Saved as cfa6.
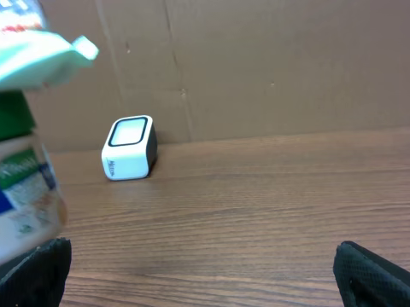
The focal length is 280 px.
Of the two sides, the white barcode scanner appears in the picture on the left.
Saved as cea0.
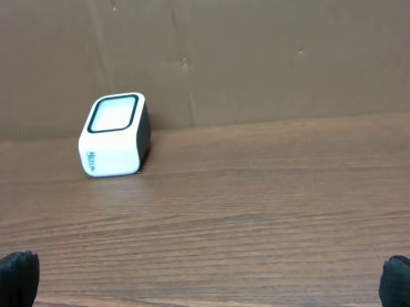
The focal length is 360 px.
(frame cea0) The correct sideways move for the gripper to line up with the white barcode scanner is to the left.
